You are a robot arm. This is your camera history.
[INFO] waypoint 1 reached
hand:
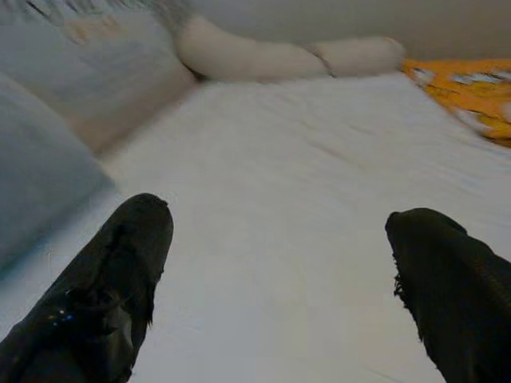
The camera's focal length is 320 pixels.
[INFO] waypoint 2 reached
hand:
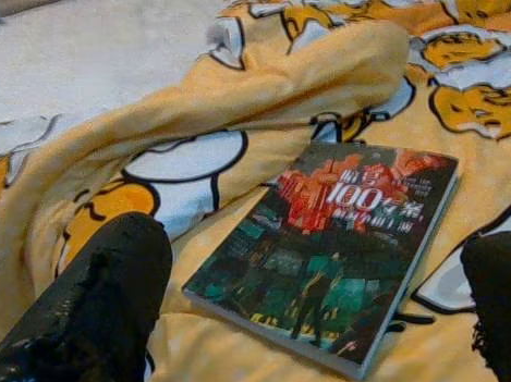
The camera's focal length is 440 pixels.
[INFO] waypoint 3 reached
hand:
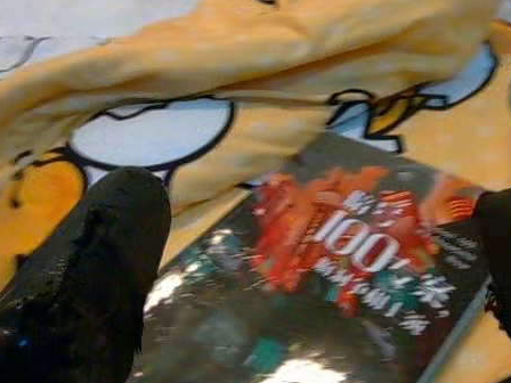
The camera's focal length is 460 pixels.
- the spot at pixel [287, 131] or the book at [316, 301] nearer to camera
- The book at [316, 301]
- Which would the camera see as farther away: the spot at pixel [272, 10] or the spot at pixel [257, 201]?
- The spot at pixel [272, 10]
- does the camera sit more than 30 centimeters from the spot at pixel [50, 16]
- Yes
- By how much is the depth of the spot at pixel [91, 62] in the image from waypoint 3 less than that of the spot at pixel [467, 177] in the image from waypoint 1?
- 17.4 centimeters
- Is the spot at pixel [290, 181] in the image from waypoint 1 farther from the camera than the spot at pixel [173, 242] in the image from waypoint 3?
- Yes
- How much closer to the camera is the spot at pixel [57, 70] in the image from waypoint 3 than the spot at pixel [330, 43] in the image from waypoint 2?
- 12.0 centimeters
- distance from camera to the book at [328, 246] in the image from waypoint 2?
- 30.7 centimeters
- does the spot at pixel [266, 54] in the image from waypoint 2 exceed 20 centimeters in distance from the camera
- Yes
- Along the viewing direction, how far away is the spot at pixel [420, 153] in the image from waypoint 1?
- 56.1 centimeters
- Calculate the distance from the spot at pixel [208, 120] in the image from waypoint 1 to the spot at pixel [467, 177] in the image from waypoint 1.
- 55.1 centimeters
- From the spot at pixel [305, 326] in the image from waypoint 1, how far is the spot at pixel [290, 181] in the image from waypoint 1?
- 25.4 centimeters
